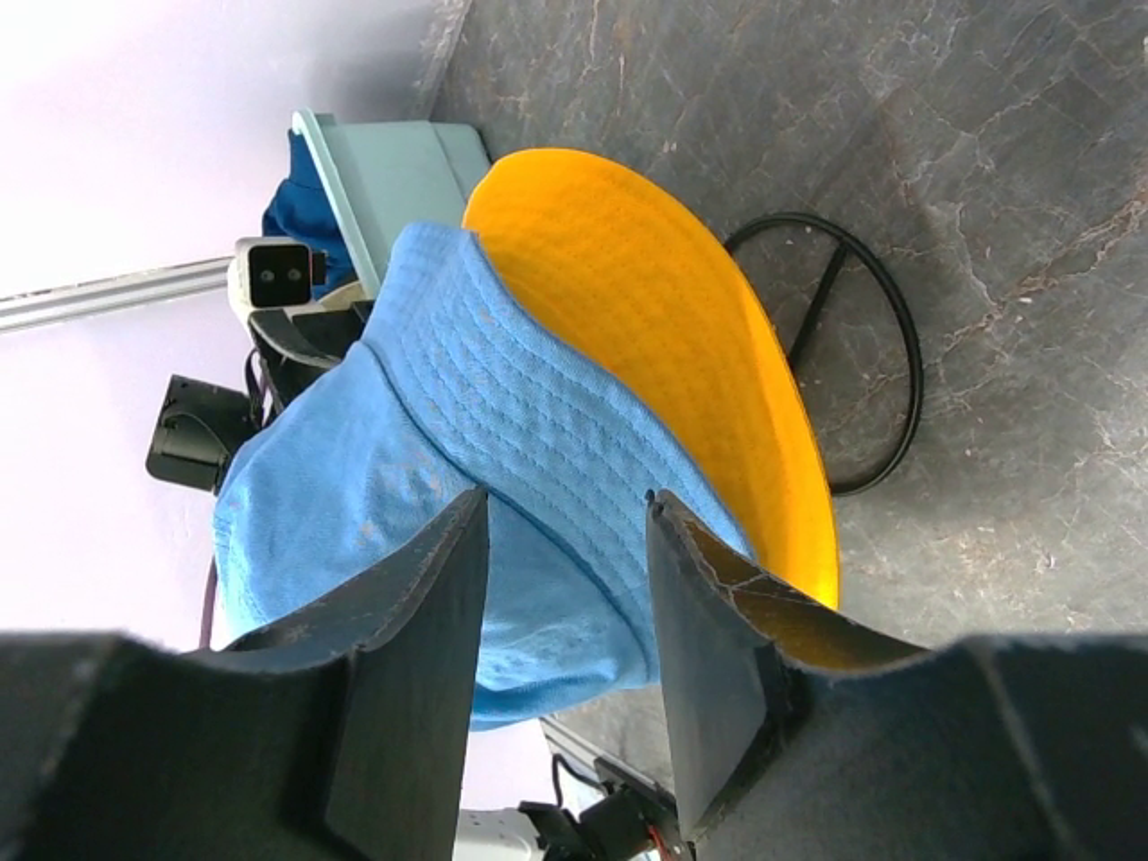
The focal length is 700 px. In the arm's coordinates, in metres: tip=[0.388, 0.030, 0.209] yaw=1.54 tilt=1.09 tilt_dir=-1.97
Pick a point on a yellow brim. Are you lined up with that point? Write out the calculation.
Yellow brim: pixel (612, 264)
Where the gripper would land if lowered vertically: (1081, 327)
Gap right in the image ~ -0.098 m
Gap up in the image ~ 0.012 m
Image right, in the arm's axes = (cos(yaw), sin(yaw)) = (cos(1.54), sin(1.54)) = (0.031, 1.000)
Image up, in the arm's axes = (-sin(yaw), cos(yaw)) = (-1.000, 0.031)
Move = gap right * image right + gap up * image up = -0.098 * (0.031, 1.000) + 0.012 * (-1.000, 0.031) = (-0.015, -0.098) m
New position = tip + move = (0.388, 0.030) + (-0.015, -0.098) = (0.373, -0.068) m
Distance to move = sqrt((-0.015)**2 + (-0.098)**2) = 0.099 m
Lined up (within 0.02 m)? 0.099 >= 0.02, so no
